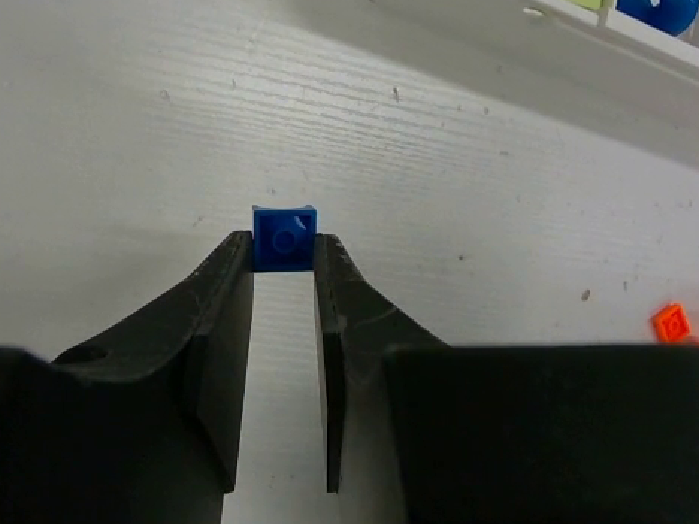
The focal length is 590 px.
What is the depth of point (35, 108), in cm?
18.7
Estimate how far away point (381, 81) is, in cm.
22.9
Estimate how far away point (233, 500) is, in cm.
9.6
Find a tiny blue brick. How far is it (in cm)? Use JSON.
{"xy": [284, 233], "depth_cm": 15.0}
